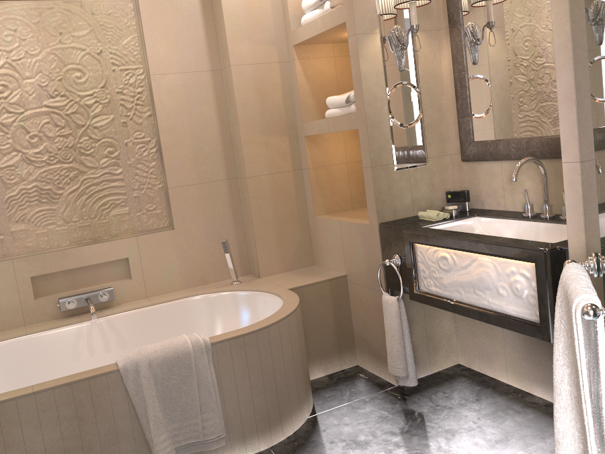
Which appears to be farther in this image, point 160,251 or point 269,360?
point 160,251

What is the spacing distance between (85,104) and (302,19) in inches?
50.2

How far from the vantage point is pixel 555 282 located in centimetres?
201

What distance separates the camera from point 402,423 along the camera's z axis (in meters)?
2.70

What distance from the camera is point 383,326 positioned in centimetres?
310

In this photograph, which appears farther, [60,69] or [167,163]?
[167,163]

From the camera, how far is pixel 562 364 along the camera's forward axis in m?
1.36

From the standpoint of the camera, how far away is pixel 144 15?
3270 millimetres

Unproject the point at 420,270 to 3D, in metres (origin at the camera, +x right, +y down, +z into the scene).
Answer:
(0.53, 0.20, 2.68)

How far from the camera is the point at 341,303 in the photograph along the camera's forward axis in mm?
3356

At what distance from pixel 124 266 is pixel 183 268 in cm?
33

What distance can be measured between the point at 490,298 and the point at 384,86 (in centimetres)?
119

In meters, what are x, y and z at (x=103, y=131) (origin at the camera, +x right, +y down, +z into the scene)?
(-1.09, -0.52, 3.25)

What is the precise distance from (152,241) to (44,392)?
4.28ft

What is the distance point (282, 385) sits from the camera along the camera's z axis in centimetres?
269

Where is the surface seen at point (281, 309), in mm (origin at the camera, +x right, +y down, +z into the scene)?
(-97, 388, 2833)

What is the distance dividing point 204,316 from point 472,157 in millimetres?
1669

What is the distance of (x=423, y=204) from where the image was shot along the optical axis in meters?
3.08

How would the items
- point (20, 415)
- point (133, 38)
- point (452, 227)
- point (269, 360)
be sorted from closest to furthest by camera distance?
point (20, 415)
point (269, 360)
point (452, 227)
point (133, 38)

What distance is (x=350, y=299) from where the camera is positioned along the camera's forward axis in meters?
3.37

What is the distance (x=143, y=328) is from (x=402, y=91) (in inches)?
72.5

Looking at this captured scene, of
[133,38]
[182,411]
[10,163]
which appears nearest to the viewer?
[182,411]
